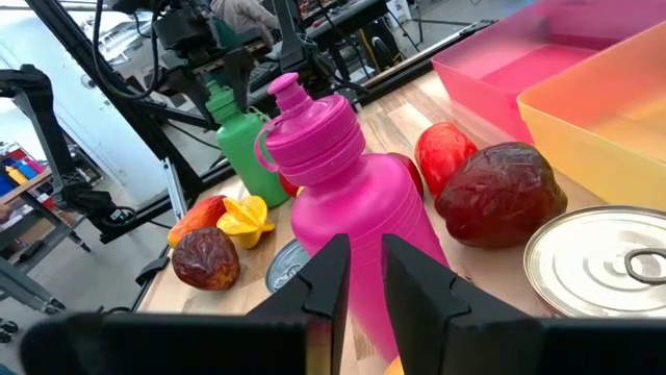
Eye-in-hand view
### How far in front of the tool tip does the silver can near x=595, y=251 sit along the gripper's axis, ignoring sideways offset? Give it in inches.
2.9 inches.

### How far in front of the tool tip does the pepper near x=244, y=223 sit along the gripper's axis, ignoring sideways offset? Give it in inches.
12.0 inches.

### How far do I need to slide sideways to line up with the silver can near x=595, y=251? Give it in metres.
It comes to 0.141 metres right.

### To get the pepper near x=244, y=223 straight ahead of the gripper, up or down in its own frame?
It's down in the gripper's frame.

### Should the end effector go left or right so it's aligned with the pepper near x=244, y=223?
For the pepper near x=244, y=223, it's left.

